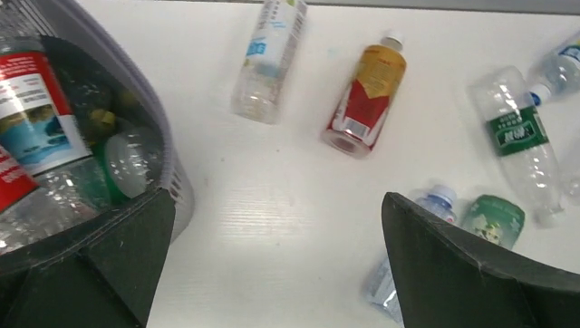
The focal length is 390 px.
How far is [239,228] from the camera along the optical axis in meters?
0.517

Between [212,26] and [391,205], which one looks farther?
[212,26]

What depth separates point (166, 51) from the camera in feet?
1.819

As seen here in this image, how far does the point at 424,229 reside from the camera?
0.102 m

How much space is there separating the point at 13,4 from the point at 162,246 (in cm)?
25.8

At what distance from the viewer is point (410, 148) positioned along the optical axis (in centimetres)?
56.2

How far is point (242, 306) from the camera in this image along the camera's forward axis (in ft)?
1.639

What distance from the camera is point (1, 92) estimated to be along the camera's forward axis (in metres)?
0.275

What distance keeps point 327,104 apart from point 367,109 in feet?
0.269

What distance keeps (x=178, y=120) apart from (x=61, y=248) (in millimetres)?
467

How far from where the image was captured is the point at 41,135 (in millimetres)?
283

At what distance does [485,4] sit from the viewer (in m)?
0.624

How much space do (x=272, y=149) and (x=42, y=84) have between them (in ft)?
0.989

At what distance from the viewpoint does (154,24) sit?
0.560m

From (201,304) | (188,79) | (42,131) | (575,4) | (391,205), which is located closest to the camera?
(391,205)

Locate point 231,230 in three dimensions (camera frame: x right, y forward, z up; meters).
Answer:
(-0.076, 0.516, -0.087)

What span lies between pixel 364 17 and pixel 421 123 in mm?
185

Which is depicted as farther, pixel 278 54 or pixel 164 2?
pixel 164 2

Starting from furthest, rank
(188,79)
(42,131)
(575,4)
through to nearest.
(575,4) → (188,79) → (42,131)

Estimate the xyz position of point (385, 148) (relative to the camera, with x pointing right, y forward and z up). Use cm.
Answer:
(13.6, 55.9, 2.3)

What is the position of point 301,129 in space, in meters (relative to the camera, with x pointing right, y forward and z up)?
(0.016, 0.552, 0.049)

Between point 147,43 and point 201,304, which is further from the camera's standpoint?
point 147,43

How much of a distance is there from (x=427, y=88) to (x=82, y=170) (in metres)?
0.476
